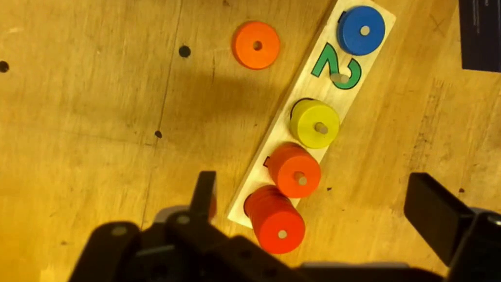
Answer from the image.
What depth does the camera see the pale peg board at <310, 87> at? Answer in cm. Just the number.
29

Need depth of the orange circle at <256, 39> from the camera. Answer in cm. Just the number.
28

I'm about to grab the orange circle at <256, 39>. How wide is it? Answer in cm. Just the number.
4

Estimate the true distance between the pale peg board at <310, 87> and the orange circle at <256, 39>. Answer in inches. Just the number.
2

